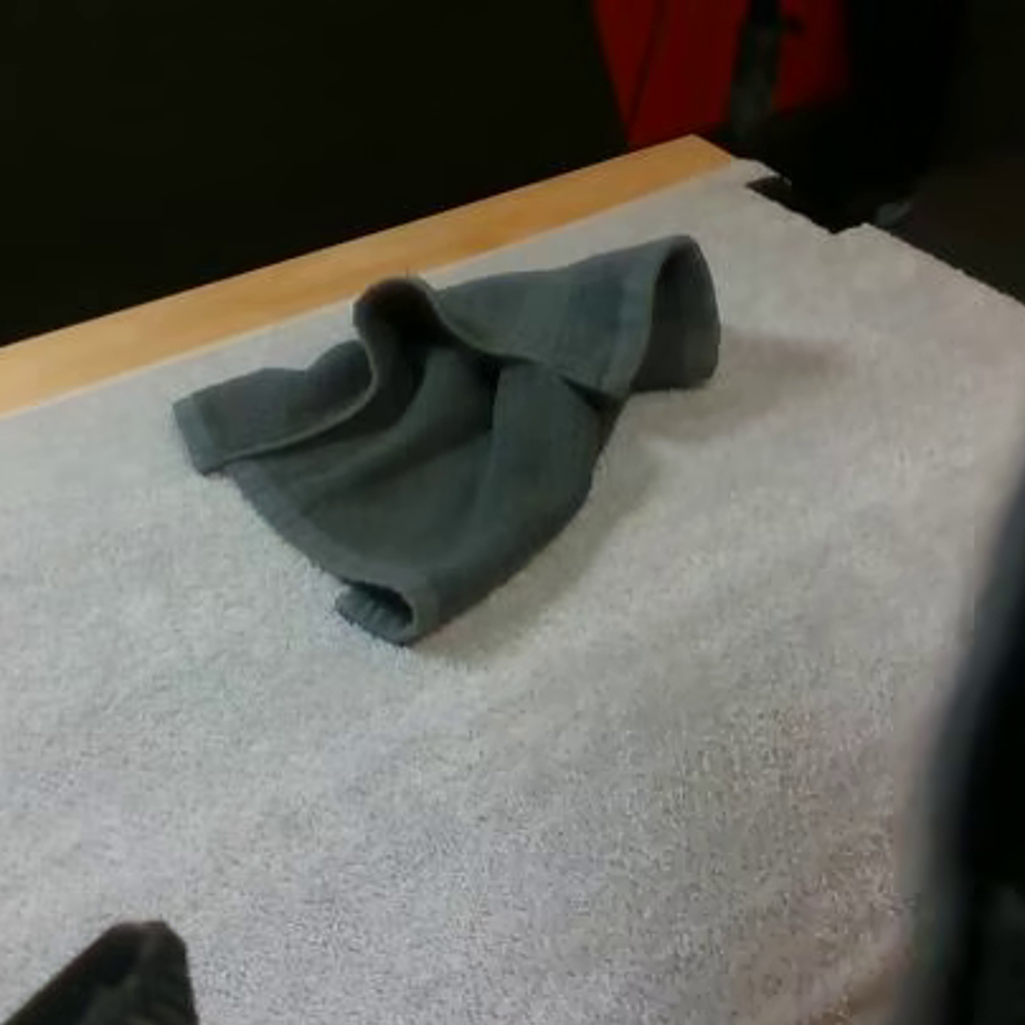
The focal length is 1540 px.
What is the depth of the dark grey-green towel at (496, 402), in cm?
69.3
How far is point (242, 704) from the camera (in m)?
0.555
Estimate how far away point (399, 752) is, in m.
0.540
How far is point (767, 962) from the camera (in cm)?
47.9
